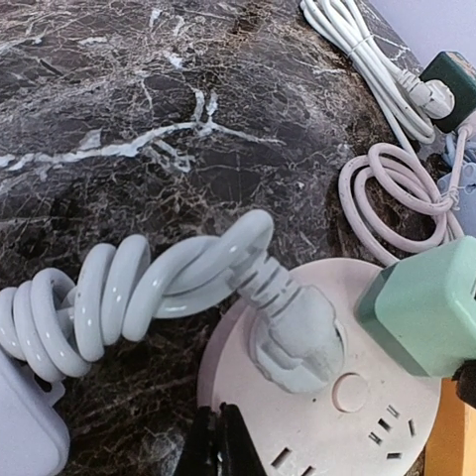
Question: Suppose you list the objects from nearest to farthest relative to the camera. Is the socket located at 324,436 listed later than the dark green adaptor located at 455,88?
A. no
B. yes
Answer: A

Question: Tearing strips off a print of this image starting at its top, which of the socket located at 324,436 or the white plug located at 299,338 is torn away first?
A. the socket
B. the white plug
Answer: B

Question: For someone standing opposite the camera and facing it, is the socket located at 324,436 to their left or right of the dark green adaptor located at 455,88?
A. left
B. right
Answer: B

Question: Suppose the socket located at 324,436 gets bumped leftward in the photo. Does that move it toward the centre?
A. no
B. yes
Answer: B

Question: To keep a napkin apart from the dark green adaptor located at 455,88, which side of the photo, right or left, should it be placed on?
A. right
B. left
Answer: B

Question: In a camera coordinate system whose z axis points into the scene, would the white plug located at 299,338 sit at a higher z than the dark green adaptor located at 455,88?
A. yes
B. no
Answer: B

